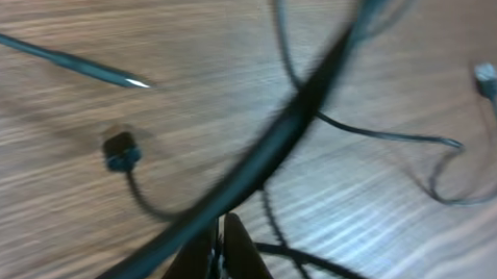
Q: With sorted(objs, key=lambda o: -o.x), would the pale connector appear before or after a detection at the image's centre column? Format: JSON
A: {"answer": "before"}
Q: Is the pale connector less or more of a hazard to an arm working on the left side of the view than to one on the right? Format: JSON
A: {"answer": "less"}
